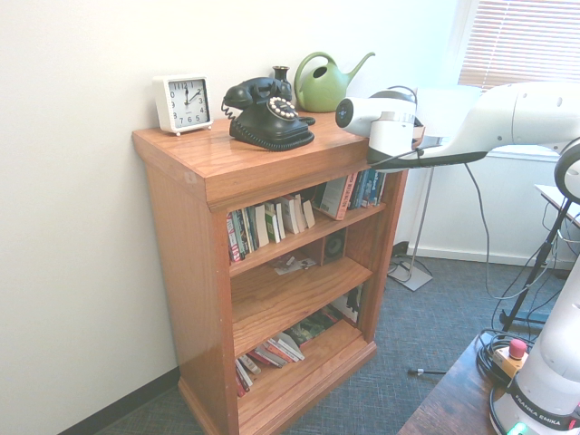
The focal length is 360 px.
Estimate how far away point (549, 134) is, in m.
0.61
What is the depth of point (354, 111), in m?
0.83
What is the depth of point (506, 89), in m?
0.65
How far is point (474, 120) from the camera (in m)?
0.68
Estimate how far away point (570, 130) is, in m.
0.59
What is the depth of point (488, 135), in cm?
67.3
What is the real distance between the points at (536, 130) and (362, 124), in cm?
34.8
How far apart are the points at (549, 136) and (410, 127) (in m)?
0.27
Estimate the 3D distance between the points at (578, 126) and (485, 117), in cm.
13.9
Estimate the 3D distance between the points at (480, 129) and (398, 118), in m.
0.18
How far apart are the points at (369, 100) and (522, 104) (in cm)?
31.0
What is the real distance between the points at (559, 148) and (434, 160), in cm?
20.9
